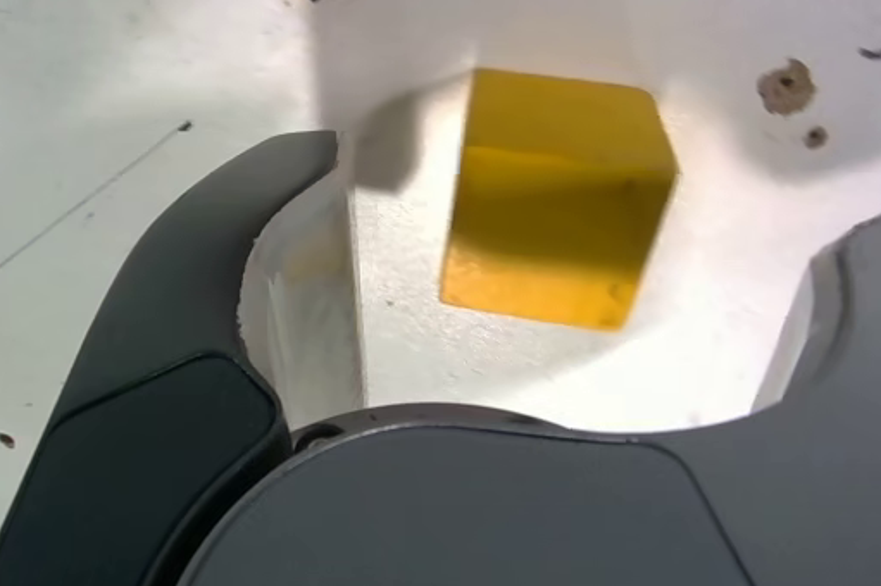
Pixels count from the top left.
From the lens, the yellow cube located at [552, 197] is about 0.128 m away.
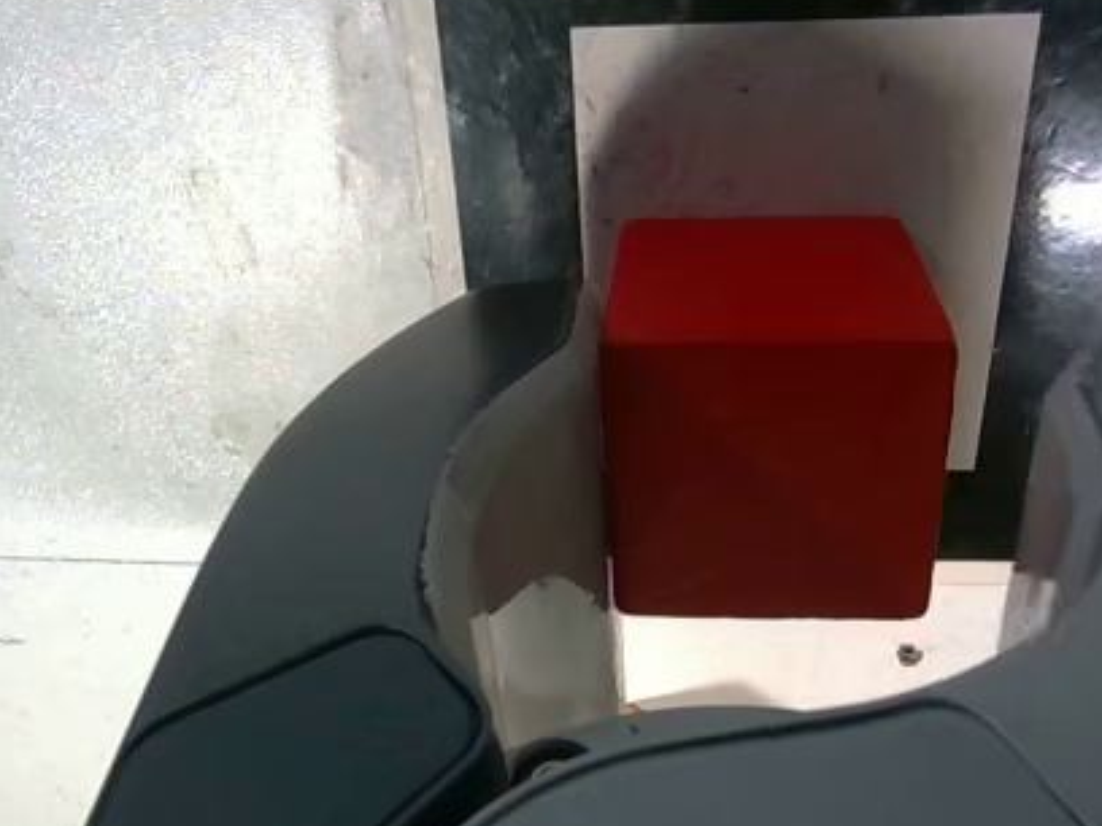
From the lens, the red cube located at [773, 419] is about 0.115 m away.
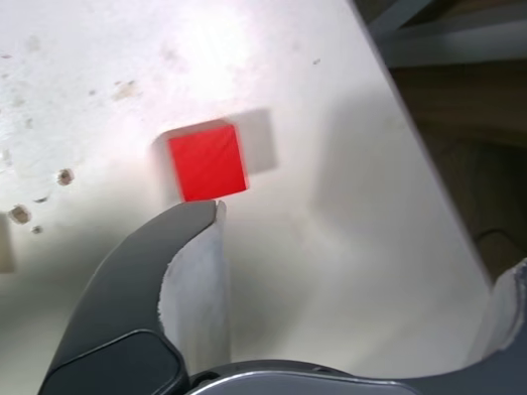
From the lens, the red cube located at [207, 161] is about 0.229 m away.
